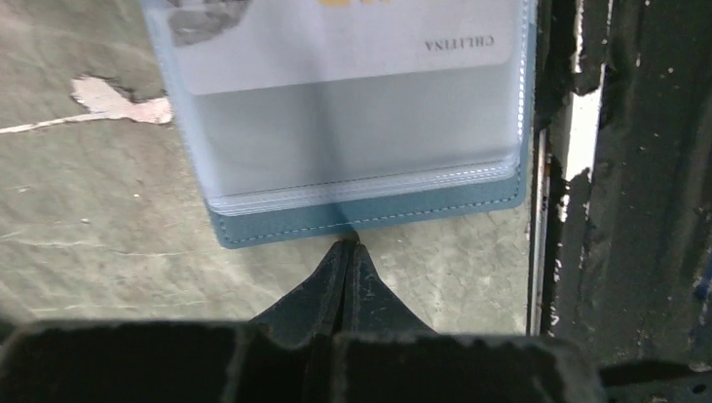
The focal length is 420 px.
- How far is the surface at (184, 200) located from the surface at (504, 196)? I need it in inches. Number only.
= 4.2
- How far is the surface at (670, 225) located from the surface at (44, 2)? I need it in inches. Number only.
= 8.3
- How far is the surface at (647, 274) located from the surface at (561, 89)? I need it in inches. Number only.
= 3.5
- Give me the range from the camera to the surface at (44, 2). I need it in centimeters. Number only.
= 11.2
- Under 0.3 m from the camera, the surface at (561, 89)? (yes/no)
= Yes.
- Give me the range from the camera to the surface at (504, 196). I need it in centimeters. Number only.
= 13.7
